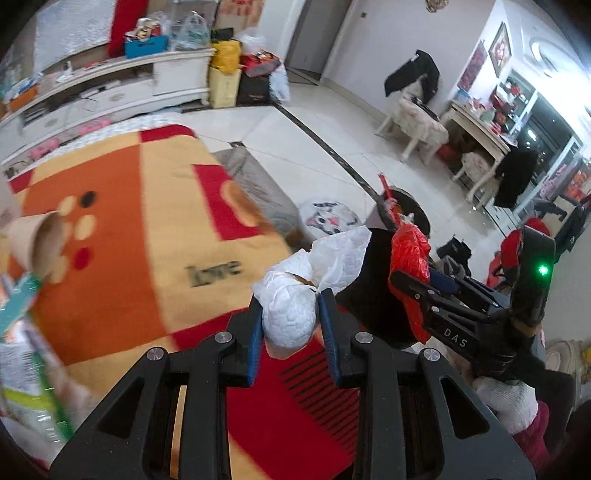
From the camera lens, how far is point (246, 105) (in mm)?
1645

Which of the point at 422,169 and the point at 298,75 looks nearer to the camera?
the point at 422,169

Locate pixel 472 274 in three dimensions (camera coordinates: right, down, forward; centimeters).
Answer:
(130.1, 24.1, 124.4)

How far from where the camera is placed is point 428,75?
1472 millimetres

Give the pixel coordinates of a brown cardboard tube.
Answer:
(37,240)

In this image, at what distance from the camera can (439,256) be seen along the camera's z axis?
1.188 metres

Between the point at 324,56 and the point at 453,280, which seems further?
the point at 324,56

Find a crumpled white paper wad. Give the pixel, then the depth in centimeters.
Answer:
(292,310), 10.1 centimeters

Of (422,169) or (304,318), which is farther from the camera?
(422,169)

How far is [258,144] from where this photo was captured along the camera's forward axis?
130.5 centimetres

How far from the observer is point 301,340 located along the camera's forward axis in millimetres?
101

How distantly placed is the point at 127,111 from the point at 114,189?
1516 millimetres

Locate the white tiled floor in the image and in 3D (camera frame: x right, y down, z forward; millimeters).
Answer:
[332, 129], at (353, -963, 1778)

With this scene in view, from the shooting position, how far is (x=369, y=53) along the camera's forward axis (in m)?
2.073

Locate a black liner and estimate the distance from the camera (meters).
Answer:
[406, 211], 0.890 meters

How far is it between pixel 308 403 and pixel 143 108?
185.5 cm

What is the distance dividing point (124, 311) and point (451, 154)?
332.2 centimetres

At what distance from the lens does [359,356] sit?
71 mm

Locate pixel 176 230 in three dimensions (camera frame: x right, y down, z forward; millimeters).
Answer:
(-138, -13, 244)

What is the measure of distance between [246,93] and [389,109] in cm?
172.7

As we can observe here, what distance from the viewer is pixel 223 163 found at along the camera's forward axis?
111.3 centimetres

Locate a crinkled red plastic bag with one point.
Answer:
(410, 251)
